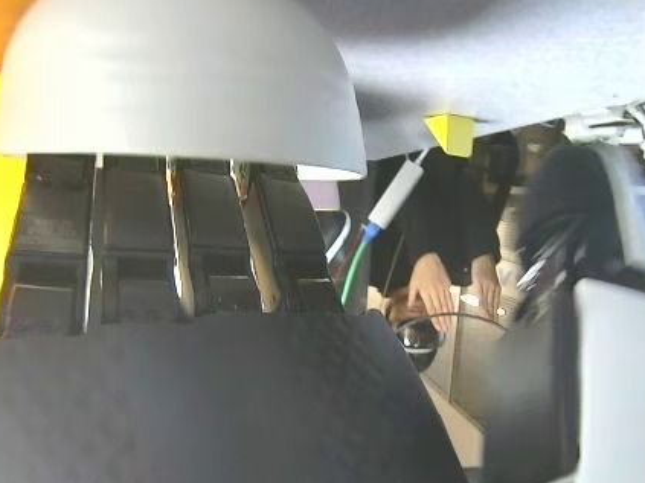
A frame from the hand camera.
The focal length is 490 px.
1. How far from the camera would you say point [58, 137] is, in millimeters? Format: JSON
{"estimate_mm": 105}
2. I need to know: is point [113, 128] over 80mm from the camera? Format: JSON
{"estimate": true}
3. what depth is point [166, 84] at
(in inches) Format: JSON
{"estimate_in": 4.2}
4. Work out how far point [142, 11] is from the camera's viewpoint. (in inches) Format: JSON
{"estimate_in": 4.4}
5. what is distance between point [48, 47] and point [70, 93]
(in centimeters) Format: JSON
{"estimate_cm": 1.5}
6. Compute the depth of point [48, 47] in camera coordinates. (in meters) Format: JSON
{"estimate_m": 0.112}
